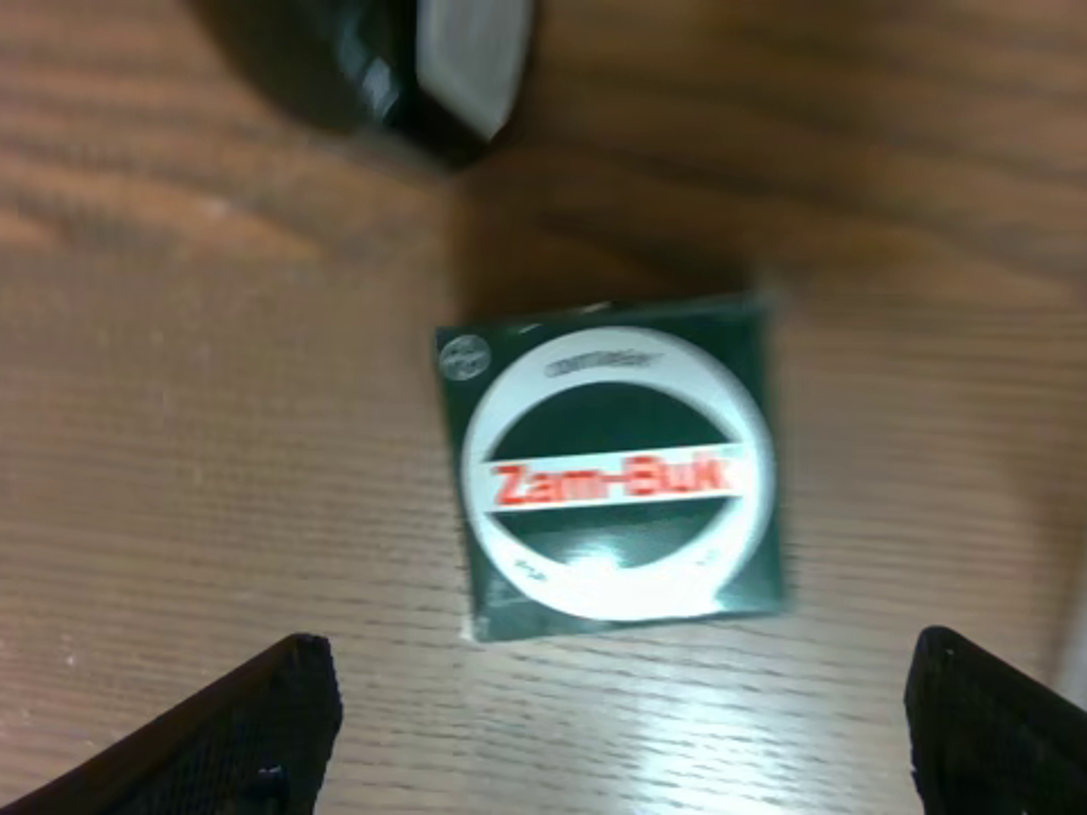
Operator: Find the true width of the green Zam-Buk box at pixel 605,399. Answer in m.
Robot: 0.06 meters
